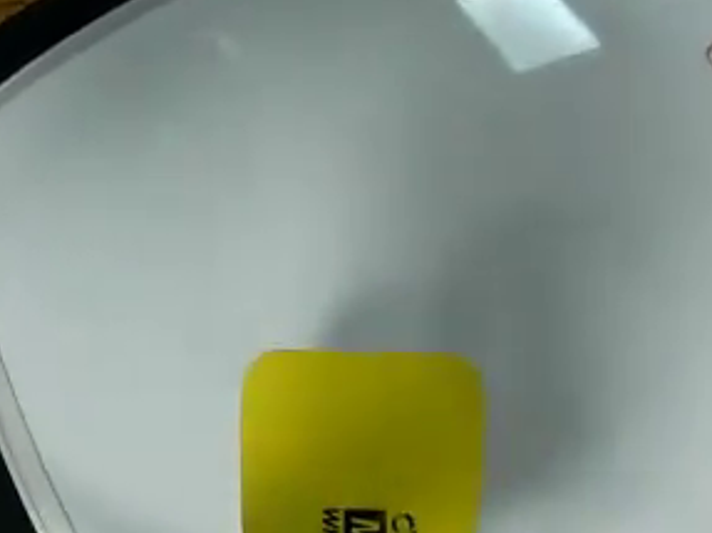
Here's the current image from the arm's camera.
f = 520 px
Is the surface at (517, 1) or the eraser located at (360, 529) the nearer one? eraser located at (360, 529)
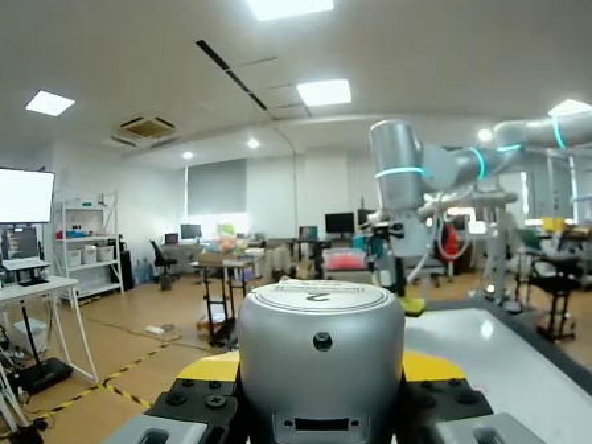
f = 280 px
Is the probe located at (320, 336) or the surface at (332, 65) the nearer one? probe located at (320, 336)
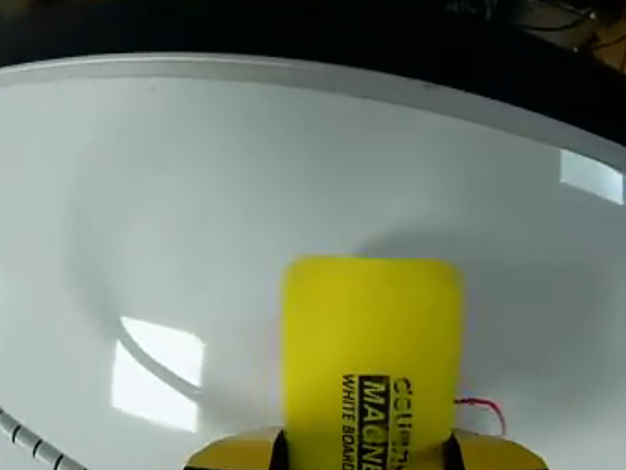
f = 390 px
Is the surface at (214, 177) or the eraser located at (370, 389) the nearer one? eraser located at (370, 389)
